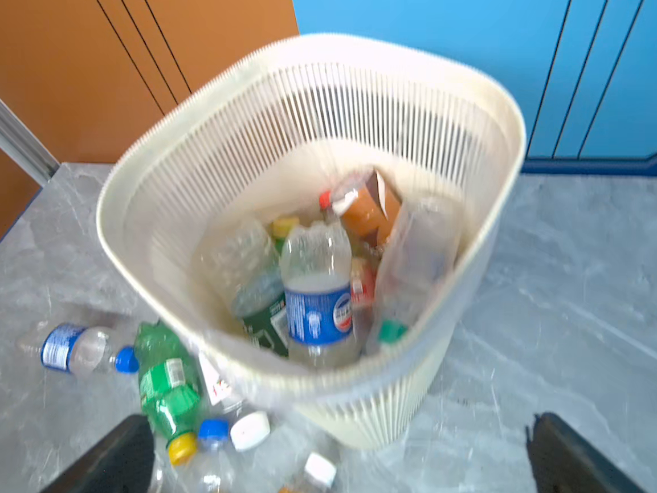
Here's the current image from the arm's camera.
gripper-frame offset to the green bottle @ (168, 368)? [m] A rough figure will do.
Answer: 0.19 m to the left, 0.25 m down, 0.26 m forward
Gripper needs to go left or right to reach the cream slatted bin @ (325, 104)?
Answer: left
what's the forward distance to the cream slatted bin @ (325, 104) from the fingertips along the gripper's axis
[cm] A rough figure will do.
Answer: 33 cm
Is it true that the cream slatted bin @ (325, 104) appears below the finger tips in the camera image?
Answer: no
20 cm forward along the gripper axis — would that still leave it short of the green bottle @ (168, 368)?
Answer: yes
